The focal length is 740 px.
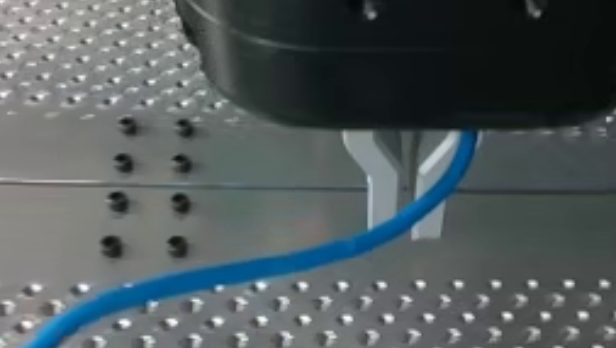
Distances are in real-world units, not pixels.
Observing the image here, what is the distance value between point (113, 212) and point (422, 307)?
161 millimetres

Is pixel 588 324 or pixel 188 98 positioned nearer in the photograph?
pixel 588 324

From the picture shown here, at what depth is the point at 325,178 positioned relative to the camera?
413mm

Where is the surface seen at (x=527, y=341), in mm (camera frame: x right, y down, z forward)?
(104, 80, 346)

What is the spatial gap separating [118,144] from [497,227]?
0.702 ft

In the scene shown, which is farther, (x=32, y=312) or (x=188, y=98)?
(x=188, y=98)

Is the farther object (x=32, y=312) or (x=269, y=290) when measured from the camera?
(x=269, y=290)

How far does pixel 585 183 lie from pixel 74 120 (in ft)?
0.983

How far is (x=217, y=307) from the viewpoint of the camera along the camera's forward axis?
342mm

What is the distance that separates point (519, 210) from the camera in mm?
412

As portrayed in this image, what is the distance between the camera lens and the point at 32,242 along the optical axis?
1.176 feet

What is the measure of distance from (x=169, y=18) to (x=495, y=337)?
1.014 ft

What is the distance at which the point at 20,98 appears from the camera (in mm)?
435

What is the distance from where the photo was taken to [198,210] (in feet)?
1.264

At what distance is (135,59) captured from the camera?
18.72 inches

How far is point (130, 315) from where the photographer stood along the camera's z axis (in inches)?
13.13

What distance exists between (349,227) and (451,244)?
55mm

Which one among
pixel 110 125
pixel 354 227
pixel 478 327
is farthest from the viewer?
pixel 110 125

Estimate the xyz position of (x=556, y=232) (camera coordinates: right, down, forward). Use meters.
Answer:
(0.137, 0.032, 0.402)

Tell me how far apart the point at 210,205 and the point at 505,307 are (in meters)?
0.159

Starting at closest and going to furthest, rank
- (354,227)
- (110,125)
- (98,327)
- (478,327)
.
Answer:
(98,327) < (478,327) < (354,227) < (110,125)

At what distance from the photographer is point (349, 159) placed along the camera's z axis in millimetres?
429

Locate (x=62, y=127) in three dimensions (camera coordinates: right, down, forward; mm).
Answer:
(-136, -26, 420)
